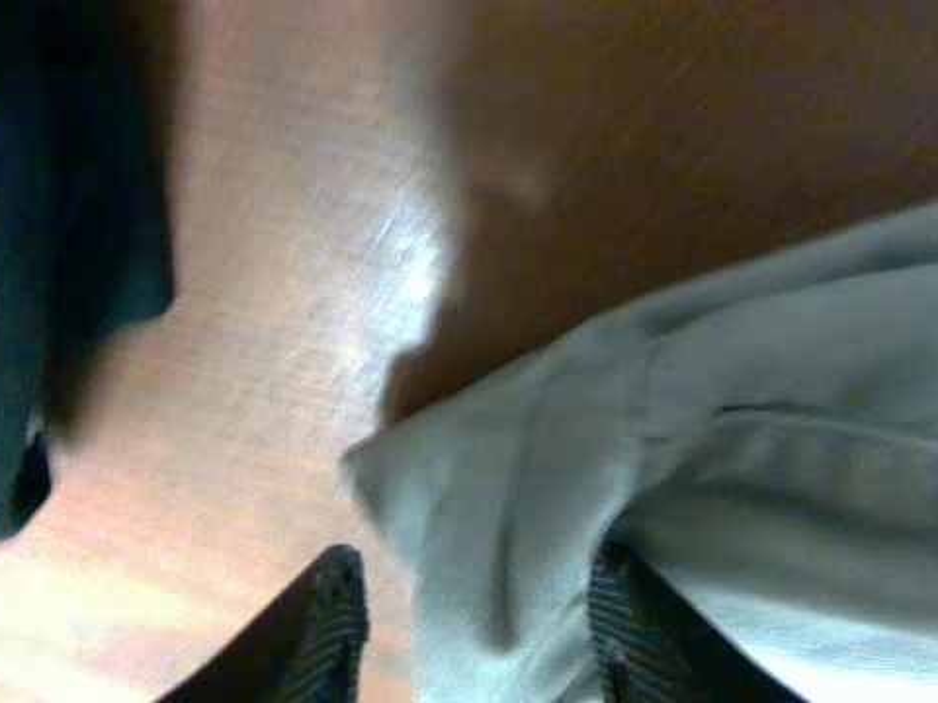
From the tips of the fingers, how far is it to the white garment @ x=813, y=422? In millimetres, please. Digits only.
57
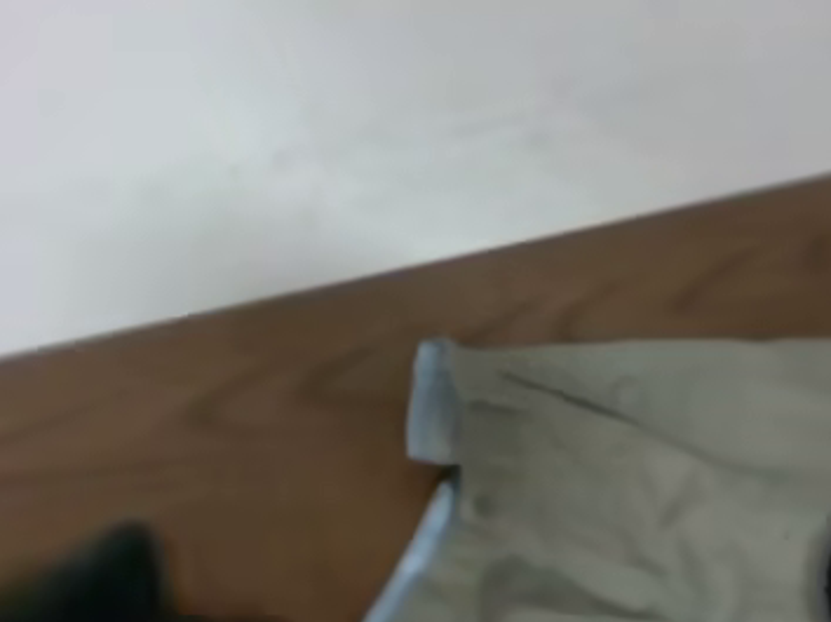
From the tips of the fingers, how far is it to the white garment @ x=606, y=587? In millimetres, please. Digits only.
447
